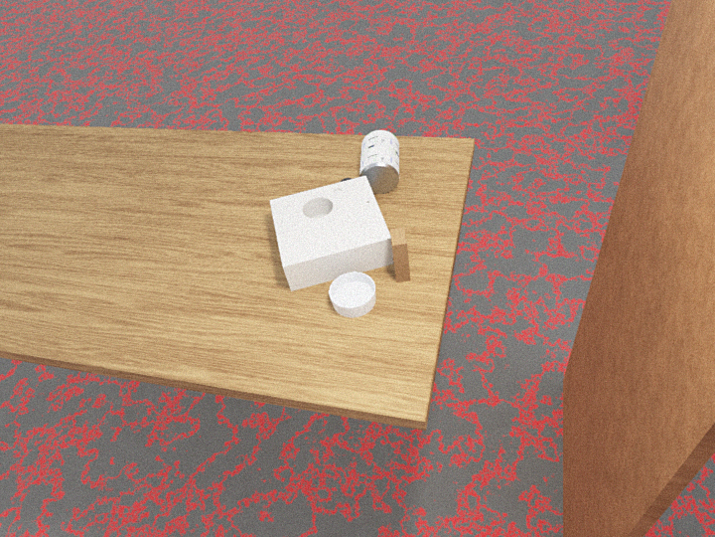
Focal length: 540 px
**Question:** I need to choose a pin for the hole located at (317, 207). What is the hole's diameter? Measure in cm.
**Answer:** 5.5

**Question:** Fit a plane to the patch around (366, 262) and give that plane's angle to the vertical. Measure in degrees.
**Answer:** 0

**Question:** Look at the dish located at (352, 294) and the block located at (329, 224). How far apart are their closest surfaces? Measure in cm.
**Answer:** 1.8

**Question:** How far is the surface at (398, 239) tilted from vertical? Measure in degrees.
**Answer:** 88

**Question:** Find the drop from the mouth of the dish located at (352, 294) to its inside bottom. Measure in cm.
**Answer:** 2.0

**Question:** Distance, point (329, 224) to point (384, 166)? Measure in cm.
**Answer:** 16.4

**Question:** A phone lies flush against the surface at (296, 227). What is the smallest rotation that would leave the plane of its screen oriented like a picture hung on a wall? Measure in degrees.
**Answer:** 90

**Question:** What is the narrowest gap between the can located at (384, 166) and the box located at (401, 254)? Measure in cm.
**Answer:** 18.3

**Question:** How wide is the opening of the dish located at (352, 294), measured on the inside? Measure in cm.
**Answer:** 7.0

